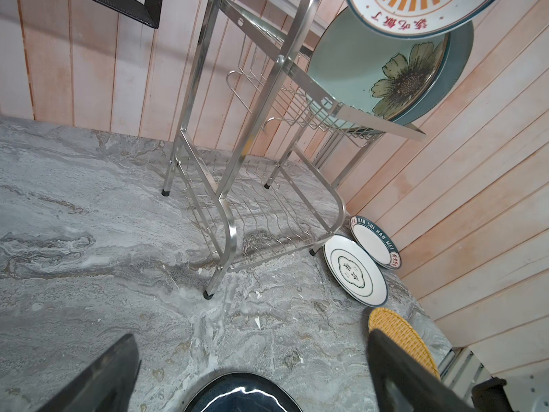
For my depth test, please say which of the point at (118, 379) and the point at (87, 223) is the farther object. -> The point at (87, 223)
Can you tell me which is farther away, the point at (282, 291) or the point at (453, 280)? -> The point at (453, 280)
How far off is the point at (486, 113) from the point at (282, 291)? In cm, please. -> 70.4 cm
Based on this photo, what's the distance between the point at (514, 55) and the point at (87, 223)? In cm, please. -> 101.7 cm
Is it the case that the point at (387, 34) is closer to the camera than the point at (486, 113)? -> Yes
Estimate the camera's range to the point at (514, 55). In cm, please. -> 64.9 cm
